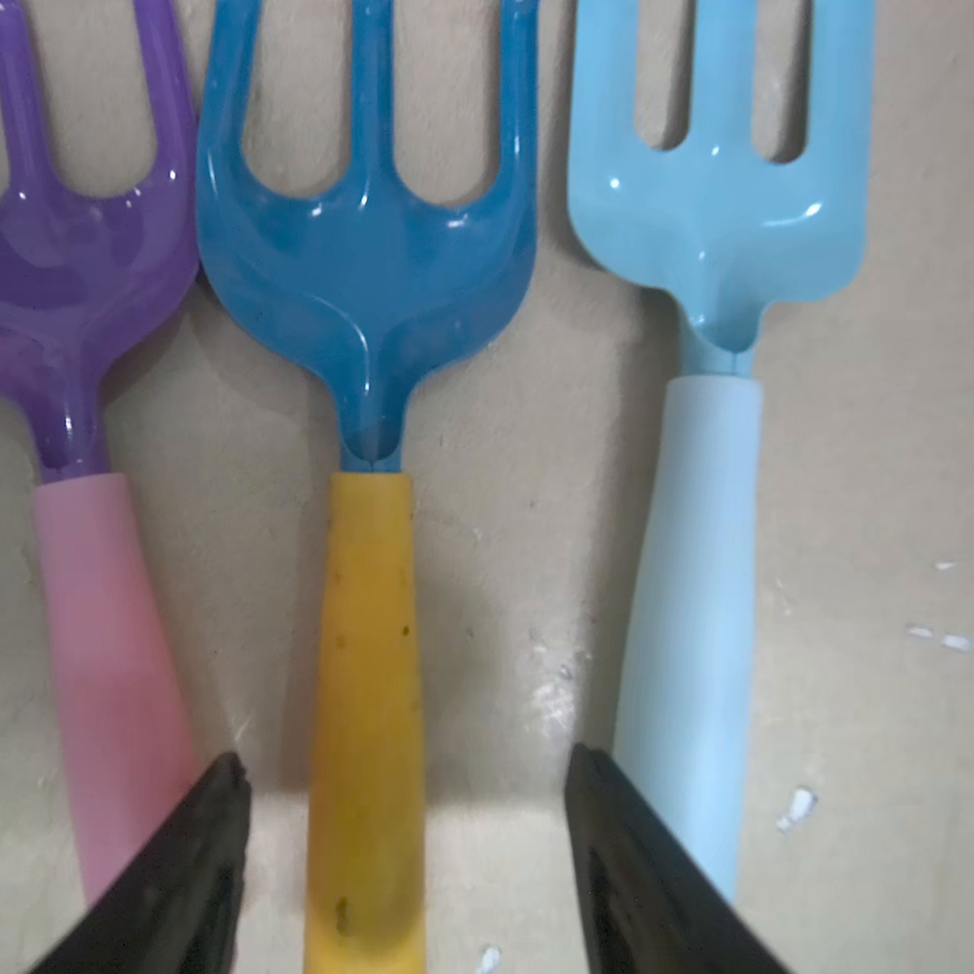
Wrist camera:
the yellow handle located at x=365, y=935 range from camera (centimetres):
9.9
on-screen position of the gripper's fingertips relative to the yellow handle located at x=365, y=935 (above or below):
above
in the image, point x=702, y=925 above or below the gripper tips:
below
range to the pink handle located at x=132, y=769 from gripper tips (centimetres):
5.3
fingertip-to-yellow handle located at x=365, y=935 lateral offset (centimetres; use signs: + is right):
-0.9
